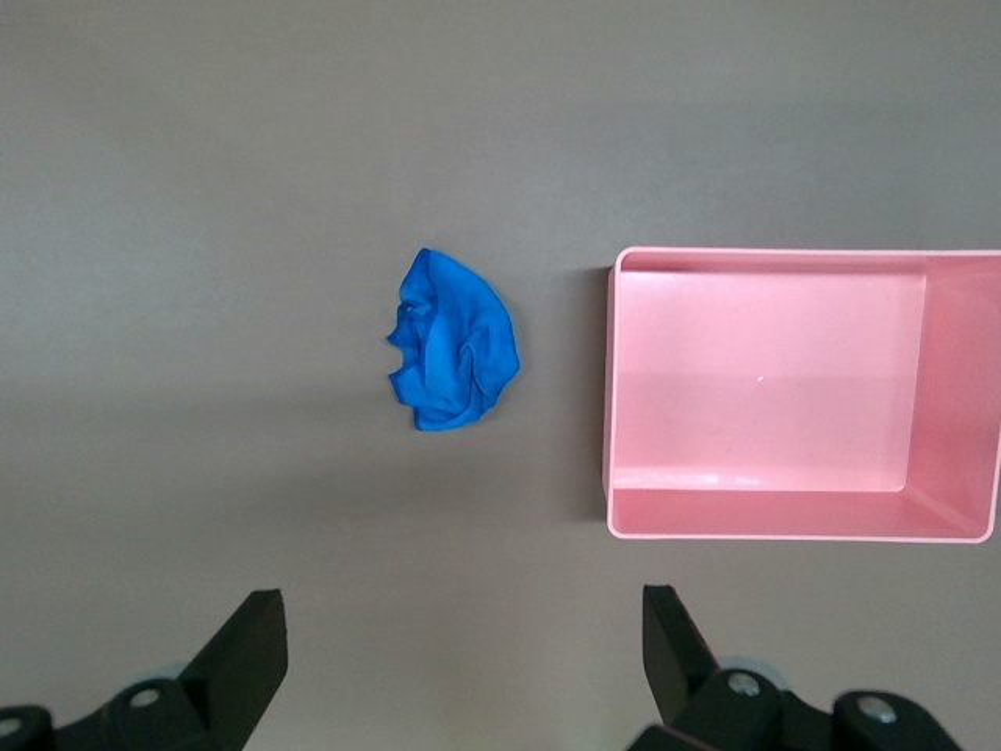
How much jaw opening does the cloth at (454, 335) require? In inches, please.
about 4.7in

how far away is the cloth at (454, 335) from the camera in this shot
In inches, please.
about 22.4in

